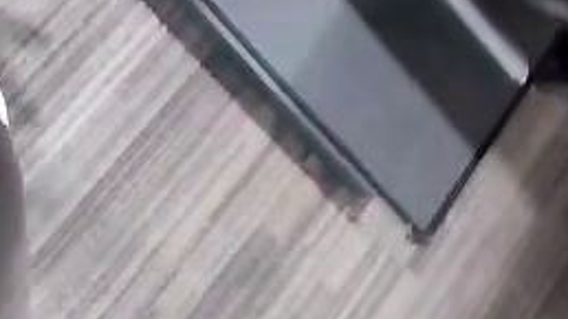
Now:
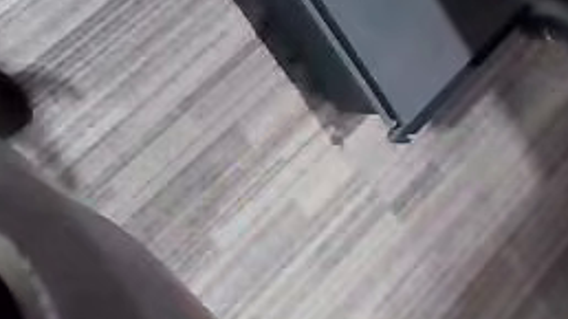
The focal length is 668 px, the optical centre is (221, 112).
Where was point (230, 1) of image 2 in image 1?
[243, 114]
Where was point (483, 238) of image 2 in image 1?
[490, 275]
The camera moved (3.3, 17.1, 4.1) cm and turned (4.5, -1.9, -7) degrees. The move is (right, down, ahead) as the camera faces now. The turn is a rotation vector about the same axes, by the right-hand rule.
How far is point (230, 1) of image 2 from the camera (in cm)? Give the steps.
Match in image 1: (243, 114)
Lens distortion: small
With the camera's turn undone = (243, 114) rotated by (-4.5, 1.9, 7) degrees = (262, 171)
Disparity in y = 171 − 1 = 170 px
Pixels from centre = 171 − 112 = 59 px
Depth = (focal length × move down − pixels from centre × move ahead) / disparity = (668 × 17.1 − 59 × 4.1) / 170 = (11422.8 − 241.9) / 170 = 11180.9 / 170 = 65.8 cm
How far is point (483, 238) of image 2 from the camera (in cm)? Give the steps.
Match in image 1: (490, 275)
Lens distortion: small
With the camera's turn undone = (490, 275) rotated by (-4.5, 1.9, 7) degrees = (497, 369)
Disparity in y = 369 − 238 = 131 px
Pixels from centre = 369 − 112 = 257 px
Depth = (focal length × move down − pixels from centre × move ahead) / disparity = (668 × 17.1 − 257 × 4.1) / 131 = (11422.8 − 1053.7) / 131 = 10369.1 / 131 = 79.2 cm
